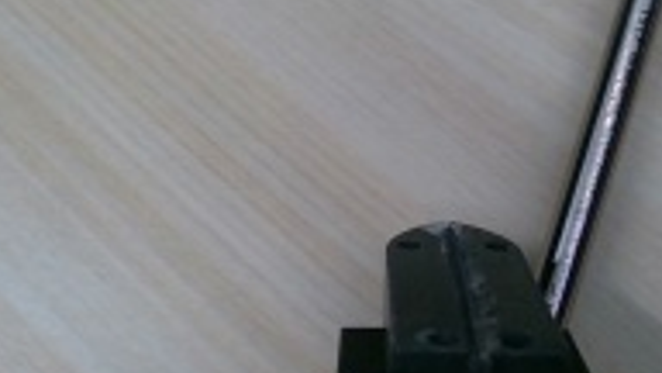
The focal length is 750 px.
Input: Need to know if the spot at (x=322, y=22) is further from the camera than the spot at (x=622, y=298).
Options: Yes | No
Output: Yes
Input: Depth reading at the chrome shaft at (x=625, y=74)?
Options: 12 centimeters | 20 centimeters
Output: 12 centimeters
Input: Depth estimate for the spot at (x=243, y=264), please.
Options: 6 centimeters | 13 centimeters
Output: 13 centimeters
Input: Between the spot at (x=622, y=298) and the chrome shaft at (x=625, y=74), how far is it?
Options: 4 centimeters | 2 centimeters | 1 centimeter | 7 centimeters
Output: 4 centimeters
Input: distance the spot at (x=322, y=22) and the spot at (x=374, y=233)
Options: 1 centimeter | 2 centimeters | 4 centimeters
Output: 4 centimeters
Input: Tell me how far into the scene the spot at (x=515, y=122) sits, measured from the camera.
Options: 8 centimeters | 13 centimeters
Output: 13 centimeters
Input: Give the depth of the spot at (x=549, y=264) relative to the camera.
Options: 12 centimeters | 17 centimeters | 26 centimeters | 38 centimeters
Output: 12 centimeters
